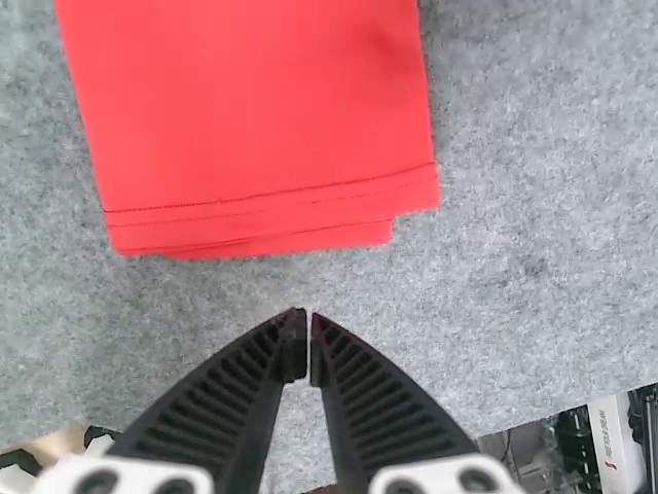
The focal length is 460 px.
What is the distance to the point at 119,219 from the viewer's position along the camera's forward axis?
8.31 inches

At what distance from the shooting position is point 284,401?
272 millimetres

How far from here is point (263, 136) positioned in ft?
0.662

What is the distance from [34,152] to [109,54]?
0.066 meters

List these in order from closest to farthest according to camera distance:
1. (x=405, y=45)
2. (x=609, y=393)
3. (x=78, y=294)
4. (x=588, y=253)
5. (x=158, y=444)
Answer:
(x=158, y=444) → (x=405, y=45) → (x=78, y=294) → (x=588, y=253) → (x=609, y=393)

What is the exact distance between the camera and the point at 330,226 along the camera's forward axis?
0.214 metres

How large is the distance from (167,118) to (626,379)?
305mm

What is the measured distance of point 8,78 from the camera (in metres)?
0.209

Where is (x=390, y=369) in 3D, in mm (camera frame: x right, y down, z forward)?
(12, 28, 105)

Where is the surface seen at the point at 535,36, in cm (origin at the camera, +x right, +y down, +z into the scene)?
(9.6, -10.3, 22.8)

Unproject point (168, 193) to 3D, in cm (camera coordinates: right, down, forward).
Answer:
(-7.6, -2.4, 20.7)

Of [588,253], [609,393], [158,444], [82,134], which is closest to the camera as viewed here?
[158,444]

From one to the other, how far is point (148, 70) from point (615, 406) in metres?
1.195

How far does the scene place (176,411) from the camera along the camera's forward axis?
8.8cm

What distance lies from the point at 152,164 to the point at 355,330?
0.452 feet

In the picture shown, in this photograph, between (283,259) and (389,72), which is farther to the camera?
(283,259)

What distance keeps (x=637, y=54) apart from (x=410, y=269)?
0.158 m

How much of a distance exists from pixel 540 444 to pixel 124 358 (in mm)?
1311

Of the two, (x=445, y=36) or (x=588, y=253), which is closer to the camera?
(x=445, y=36)

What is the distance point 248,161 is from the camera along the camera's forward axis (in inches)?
8.03

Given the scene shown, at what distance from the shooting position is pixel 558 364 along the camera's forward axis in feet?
0.935

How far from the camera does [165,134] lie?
20.0cm

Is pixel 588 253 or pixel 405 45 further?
pixel 588 253
